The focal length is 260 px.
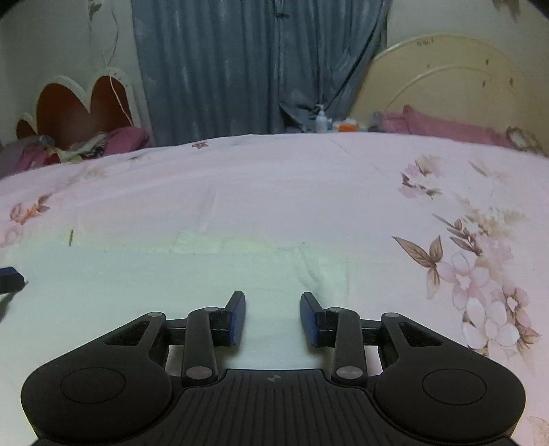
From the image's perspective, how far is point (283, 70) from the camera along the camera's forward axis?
3.657ft

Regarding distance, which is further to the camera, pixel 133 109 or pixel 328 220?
pixel 133 109

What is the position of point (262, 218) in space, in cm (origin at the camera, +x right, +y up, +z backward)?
(-1.1, 1.7, -22.6)

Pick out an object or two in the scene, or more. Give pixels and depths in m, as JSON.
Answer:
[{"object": "cream headboard", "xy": [446, 75], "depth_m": 0.997}, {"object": "blue curtain", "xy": [257, 69], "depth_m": 1.105}]

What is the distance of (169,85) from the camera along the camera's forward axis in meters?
1.15

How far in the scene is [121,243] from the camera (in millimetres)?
212

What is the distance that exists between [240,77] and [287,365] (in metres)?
1.39

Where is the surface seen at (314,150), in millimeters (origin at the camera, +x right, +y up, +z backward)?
(52, 113, -312)

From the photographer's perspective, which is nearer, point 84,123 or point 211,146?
point 211,146

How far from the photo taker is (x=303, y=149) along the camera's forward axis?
0.31 m

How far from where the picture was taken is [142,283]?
178mm

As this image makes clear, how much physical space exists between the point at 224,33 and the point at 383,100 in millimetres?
929

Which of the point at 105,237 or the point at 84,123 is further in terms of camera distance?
the point at 84,123

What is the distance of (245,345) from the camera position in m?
0.12

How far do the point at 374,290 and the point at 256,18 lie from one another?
1.34 meters

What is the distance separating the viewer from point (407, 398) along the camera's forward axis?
4.4 centimetres

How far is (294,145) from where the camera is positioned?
0.32 metres

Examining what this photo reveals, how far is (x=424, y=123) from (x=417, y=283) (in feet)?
4.43
